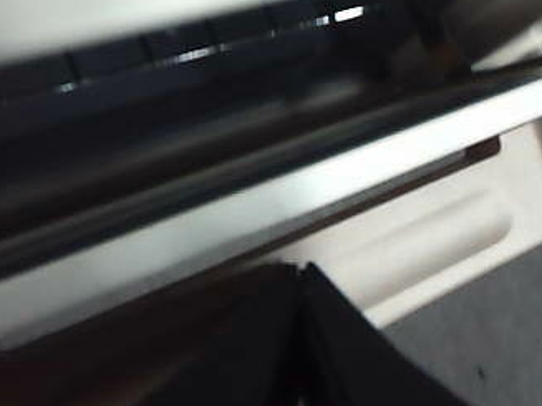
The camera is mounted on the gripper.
How far are the spot at pixel (395, 65) and the spot at pixel (302, 77) from each other in centimetres?

3.7

Which one's further back, the spot at pixel (408, 73) or the spot at pixel (2, 305)?

spot at pixel (408, 73)

Depth-wise, the spot at pixel (395, 65) or the spot at pixel (368, 347): which comes first?

spot at pixel (368, 347)

Can you tell if the spot at pixel (257, 297) is closer to the camera than the spot at pixel (302, 77)?

yes

If I'm looking through this camera, how far away is the spot at pixel (289, 156) in centimetres?

12.3

